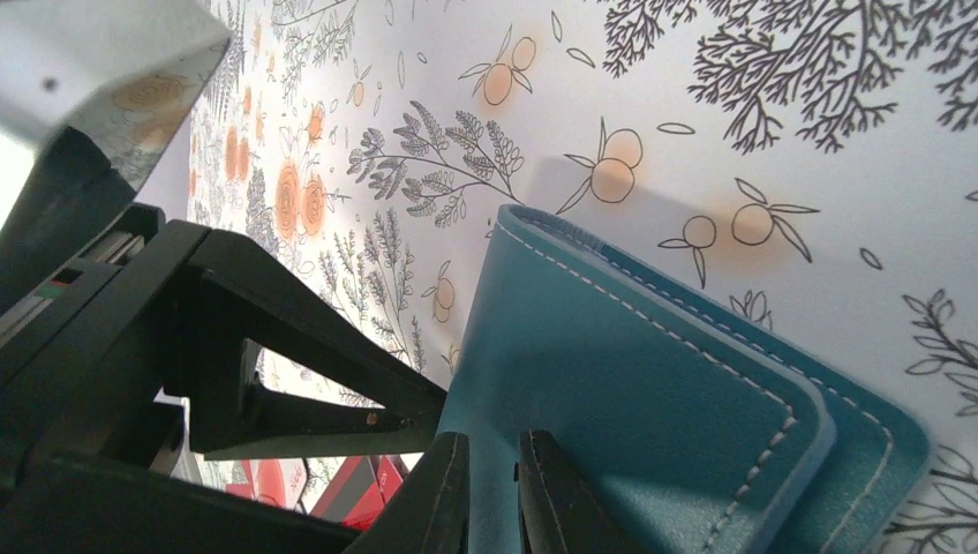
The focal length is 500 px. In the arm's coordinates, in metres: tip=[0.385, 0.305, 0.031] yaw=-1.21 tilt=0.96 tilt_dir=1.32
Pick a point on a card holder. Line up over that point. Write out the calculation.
Card holder: pixel (691, 410)
Where the gripper would land: (520, 452)
Gap right in the image ≈ 0.035 m
Gap up in the image ≈ 0.014 m
Image right, in the arm's axes = (cos(yaw), sin(yaw)) = (cos(-1.21), sin(-1.21)) = (0.353, -0.936)
Image up, in the arm's axes = (-sin(yaw), cos(yaw)) = (0.936, 0.353)
Move = gap right × image right + gap up × image up = 0.035 × (0.353, -0.936) + 0.014 × (0.936, 0.353) = (0.025, -0.028) m
Goal = tip + move = (0.385, 0.305) + (0.025, -0.028) = (0.410, 0.277) m
Length of the move = √(0.025² + (-0.028)²) = 0.038 m
Already lined up (within 0.02 m)? 0.038 ≥ 0.02, so no
